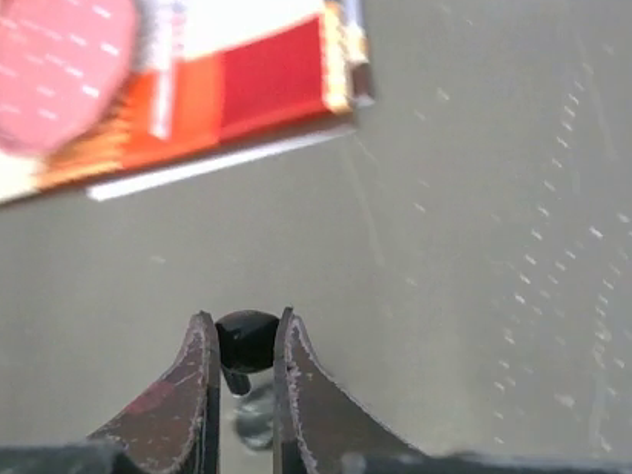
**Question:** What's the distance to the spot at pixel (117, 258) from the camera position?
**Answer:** 47.1 cm

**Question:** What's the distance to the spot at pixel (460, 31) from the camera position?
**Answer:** 41.2 cm

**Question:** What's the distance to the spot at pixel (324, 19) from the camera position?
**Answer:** 44.2 cm

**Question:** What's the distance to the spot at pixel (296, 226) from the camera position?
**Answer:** 41.9 cm

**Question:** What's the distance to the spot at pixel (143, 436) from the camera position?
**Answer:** 7.6 cm

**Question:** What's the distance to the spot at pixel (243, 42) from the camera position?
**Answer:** 47.3 cm

